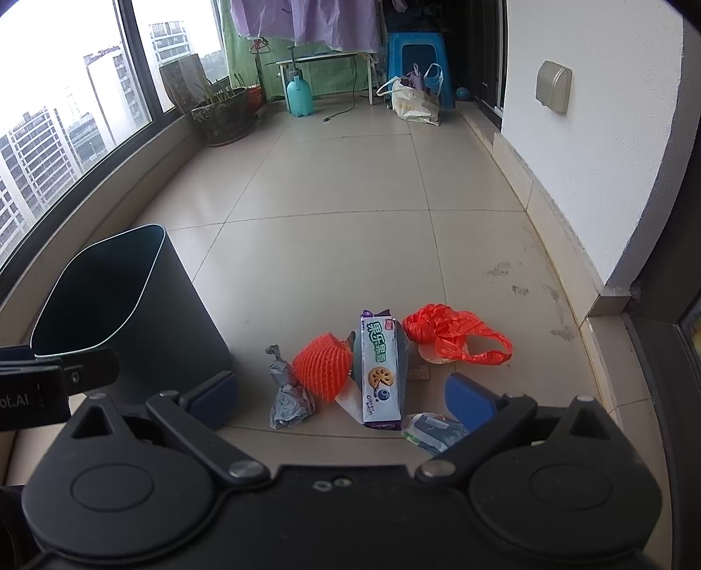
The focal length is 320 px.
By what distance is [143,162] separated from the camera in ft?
3.390

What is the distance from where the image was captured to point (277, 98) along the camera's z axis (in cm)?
162.5

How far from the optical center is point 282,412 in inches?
18.07

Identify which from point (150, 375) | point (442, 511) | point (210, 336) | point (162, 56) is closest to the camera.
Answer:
point (442, 511)

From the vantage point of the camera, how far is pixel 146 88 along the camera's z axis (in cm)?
104.1

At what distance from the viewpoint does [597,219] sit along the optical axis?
45.0 cm

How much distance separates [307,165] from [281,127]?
0.570m

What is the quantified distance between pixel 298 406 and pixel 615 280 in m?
0.576

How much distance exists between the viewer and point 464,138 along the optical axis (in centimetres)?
113.5

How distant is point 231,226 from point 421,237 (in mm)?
518

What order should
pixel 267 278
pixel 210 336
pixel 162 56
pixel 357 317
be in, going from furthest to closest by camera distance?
pixel 162 56 → pixel 267 278 → pixel 357 317 → pixel 210 336

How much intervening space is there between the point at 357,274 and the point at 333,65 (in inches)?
58.77

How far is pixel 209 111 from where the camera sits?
125.3cm

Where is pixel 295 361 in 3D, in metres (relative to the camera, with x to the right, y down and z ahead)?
(-0.077, 0.094, 0.498)

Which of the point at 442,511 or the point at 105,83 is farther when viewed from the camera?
the point at 105,83

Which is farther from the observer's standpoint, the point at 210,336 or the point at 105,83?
the point at 105,83

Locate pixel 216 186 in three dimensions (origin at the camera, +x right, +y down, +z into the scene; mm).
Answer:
(-470, -414, 1068)

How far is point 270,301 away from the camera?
652mm

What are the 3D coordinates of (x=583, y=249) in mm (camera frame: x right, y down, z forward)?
(468, -99, 511)

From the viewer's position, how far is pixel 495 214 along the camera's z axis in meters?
0.774

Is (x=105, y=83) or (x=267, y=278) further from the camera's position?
(x=105, y=83)

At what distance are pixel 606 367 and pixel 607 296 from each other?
0.125 meters

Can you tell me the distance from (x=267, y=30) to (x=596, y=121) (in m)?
1.528
